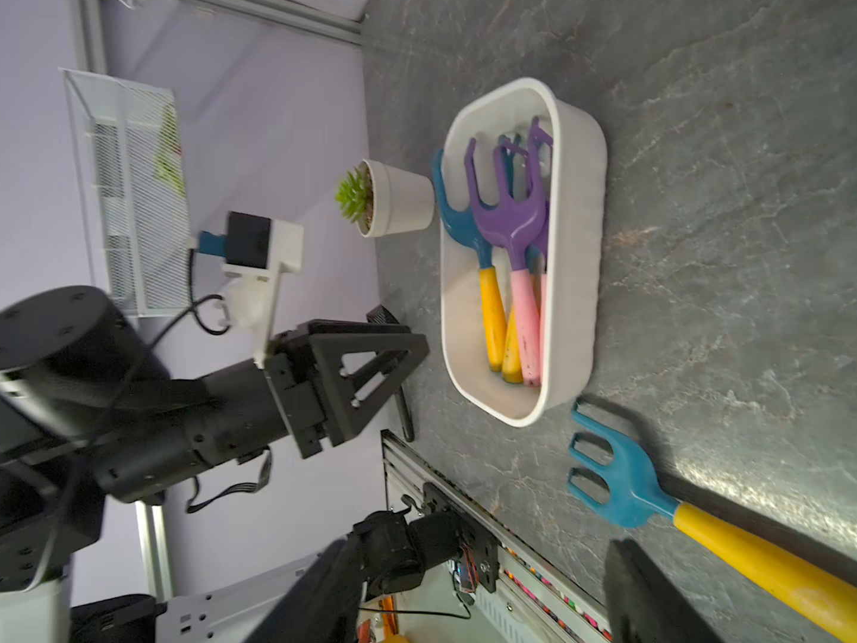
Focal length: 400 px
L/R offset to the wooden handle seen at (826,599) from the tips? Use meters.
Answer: 0.172 meters to the right.
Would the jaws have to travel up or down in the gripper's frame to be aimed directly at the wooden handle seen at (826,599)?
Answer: Down.
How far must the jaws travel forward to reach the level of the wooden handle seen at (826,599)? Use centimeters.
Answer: Around 6.2 centimeters.
